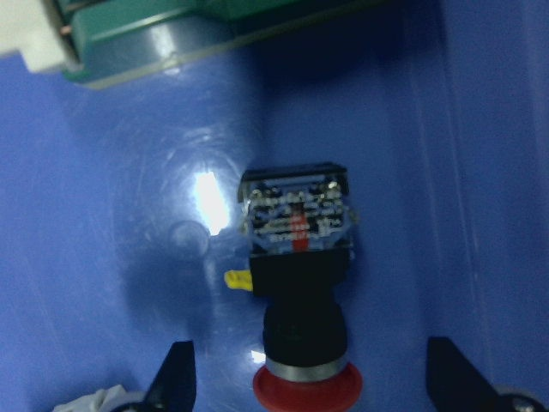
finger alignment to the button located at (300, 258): 0.005 meters to the left and 0.045 meters up.
